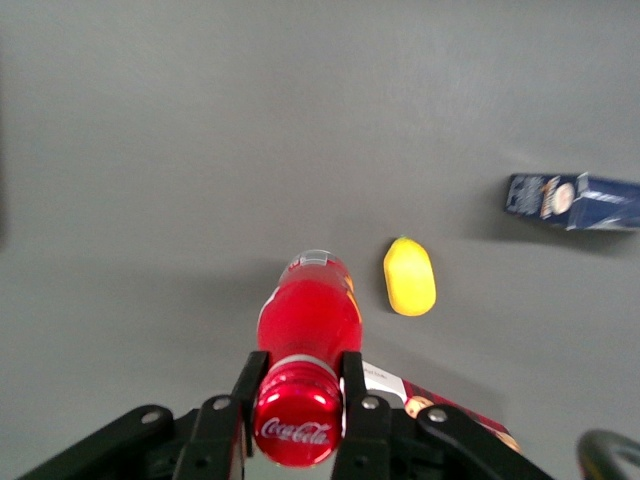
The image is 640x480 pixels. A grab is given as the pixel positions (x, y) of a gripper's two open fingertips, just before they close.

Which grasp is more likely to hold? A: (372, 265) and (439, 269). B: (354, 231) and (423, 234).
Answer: A

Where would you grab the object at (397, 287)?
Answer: [[373, 279], [437, 267]]

